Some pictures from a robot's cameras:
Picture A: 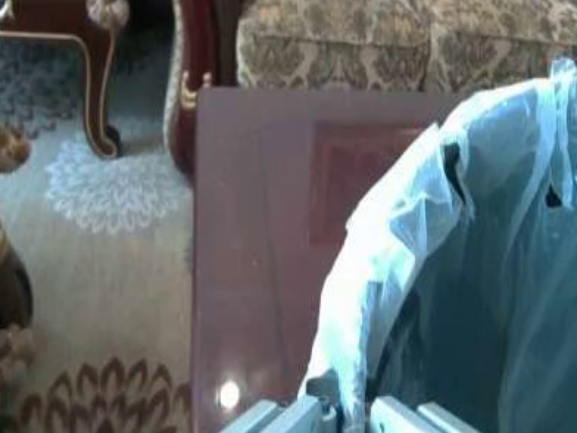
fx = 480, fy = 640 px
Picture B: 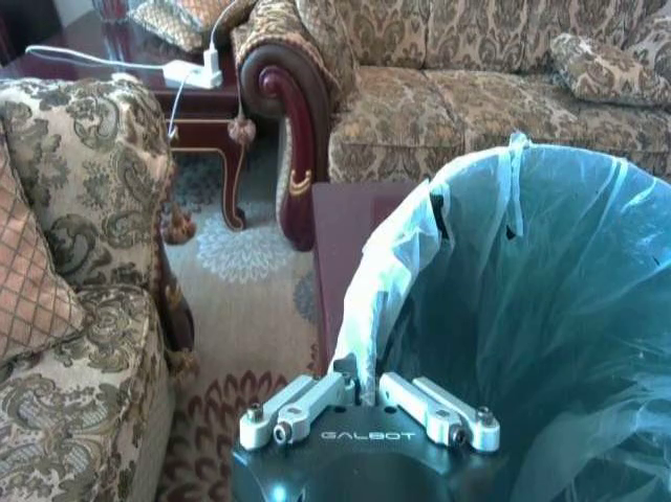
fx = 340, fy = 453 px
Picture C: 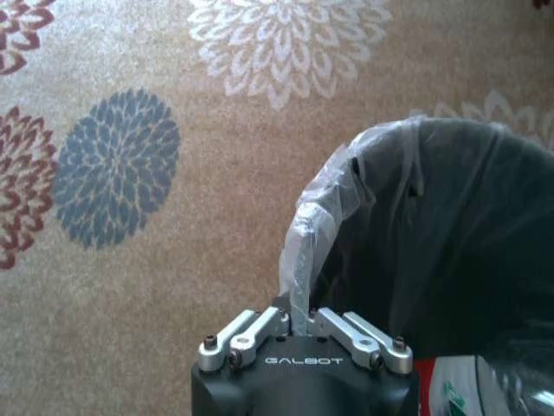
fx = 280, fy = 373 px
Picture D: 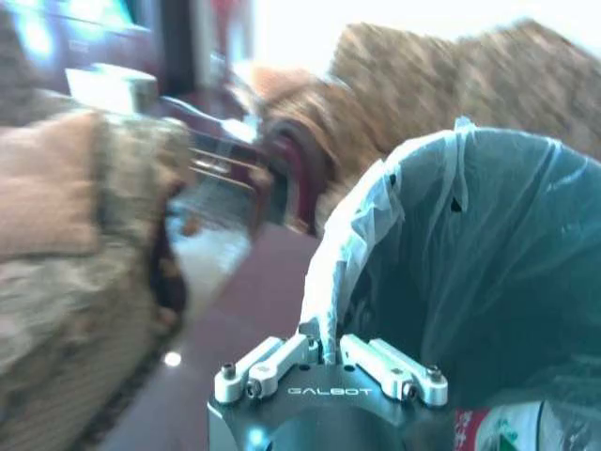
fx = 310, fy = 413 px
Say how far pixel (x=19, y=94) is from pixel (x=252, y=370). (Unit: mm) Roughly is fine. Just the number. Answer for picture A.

1455

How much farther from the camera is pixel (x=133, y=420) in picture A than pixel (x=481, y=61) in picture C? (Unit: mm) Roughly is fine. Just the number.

530

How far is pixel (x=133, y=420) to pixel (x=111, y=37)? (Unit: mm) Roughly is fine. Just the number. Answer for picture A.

733

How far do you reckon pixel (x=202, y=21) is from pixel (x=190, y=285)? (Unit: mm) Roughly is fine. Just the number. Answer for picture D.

1627

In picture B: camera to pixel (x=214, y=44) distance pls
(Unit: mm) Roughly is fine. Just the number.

1336

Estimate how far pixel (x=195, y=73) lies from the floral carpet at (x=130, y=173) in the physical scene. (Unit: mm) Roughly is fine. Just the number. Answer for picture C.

199

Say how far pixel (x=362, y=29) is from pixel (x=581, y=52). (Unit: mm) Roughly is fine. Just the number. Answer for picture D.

1059

